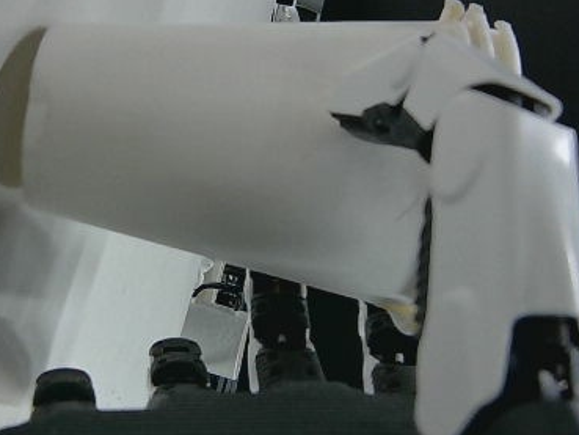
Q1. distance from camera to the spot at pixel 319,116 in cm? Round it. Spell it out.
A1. Sixteen centimetres

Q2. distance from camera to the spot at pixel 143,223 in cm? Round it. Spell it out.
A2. Nineteen centimetres

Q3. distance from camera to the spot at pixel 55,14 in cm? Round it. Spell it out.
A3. Twenty centimetres

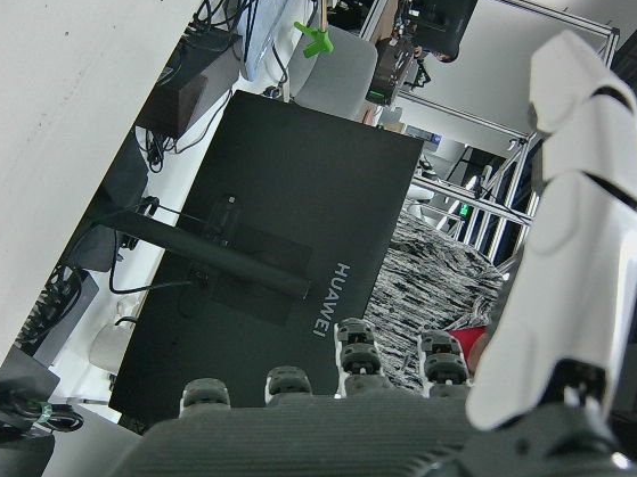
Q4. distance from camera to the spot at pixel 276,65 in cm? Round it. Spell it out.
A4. One hundred twenty-six centimetres

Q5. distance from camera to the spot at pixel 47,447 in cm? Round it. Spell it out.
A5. Seventy-four centimetres

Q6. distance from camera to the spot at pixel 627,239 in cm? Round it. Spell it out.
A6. Nine centimetres

